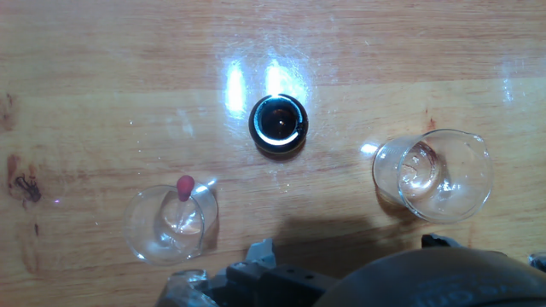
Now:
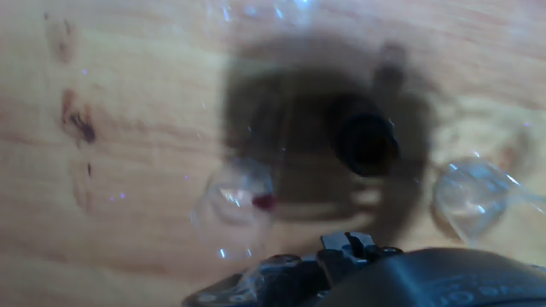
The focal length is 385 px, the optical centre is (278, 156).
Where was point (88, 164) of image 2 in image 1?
[35, 224]
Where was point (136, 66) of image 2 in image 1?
[73, 120]
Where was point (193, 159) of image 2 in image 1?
[136, 198]
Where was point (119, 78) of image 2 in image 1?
[58, 134]
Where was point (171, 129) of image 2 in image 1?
[112, 171]
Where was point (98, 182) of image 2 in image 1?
[46, 242]
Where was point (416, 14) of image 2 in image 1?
[306, 27]
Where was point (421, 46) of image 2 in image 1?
[318, 51]
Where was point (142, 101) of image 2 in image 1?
[82, 151]
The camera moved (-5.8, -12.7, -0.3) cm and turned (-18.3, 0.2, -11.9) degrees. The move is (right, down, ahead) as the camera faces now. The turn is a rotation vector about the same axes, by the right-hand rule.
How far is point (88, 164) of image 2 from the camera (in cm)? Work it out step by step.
Match in image 1: (35, 224)
Lens distortion: small
With the camera's turn undone = (35, 224) rotated by (18.3, -0.2, 11.9) degrees = (33, 48)
Disparity in y = 48 − 164 = -116 px
Pixels from centre = 48 − 156 = -108 px
Depth = (focal length × move down − pixels from centre × move ahead) / disparity = (385 × (-12.7) − (-108) × (-0.3)) / (-116) = (-4889.5 − 32.4) / (-116) = -4921.9 / (-116) = 42.4 cm
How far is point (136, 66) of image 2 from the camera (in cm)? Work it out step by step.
Match in image 1: (73, 120)
Lens distortion: small
With the camera's turn undone = (73, 120) rotated by (18.3, -0.2, 11.9) degrees = (76, -60)
Disparity in y = -60 − 66 = -126 px
Pixels from centre = -60 − 156 = -216 px
Depth = (focal length × move down − pixels from centre × move ahead) / disparity = (385 × (-12.7) − (-216) × (-0.3)) / (-126) = (-4889.5 − 64.8) / (-126) = -4954.3 / (-126) = 39.3 cm
